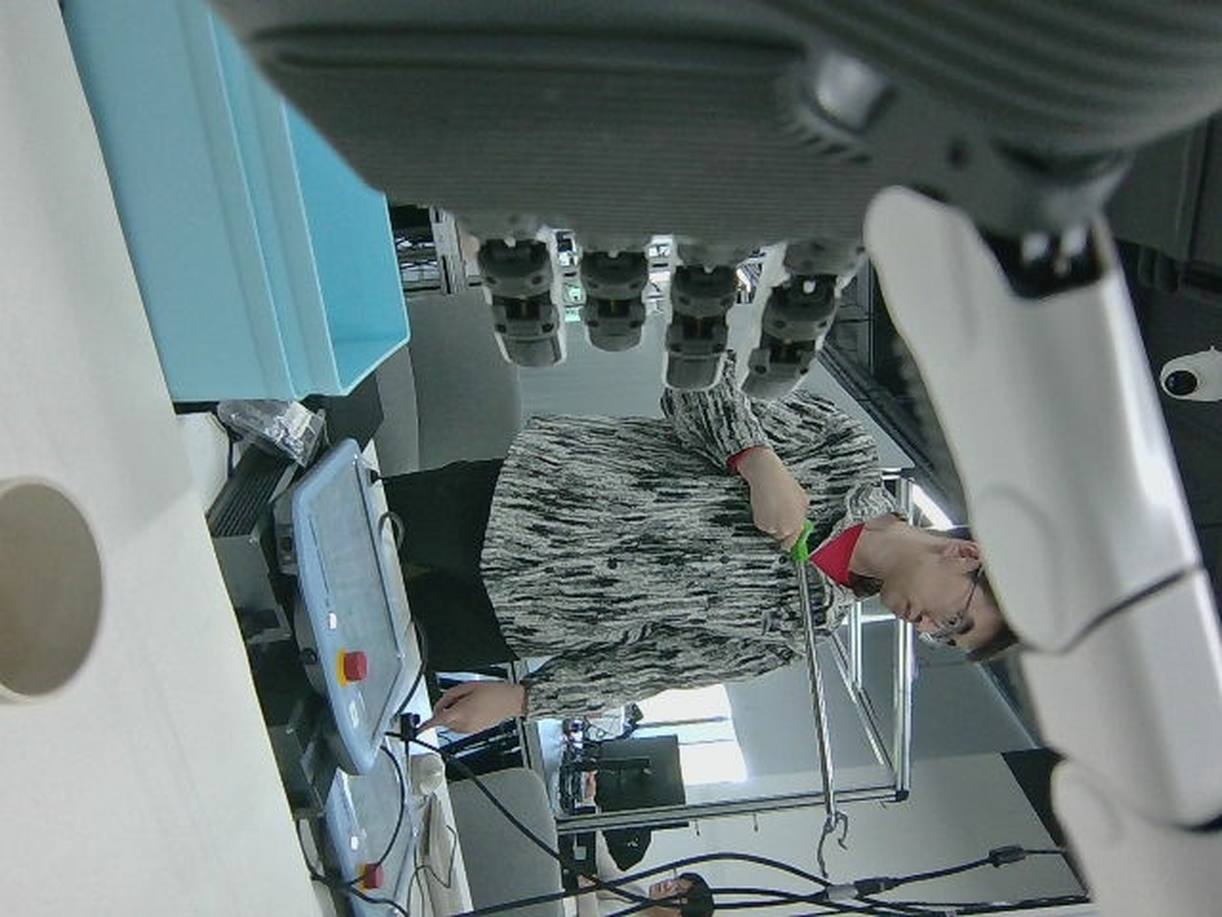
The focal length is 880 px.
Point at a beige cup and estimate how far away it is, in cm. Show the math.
Position in the image: (48, 549)
Edge pixels: (51, 484), (51, 692)
Size in pixels = 692 - 484 = 208 px
Actual size: about 7.6 cm
Distance = focal length * actual size / size in pixels = 880 * 7.6 / 208 = 32.2 cm
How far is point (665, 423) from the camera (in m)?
1.61
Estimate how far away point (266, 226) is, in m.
0.58
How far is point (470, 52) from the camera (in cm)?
7.2
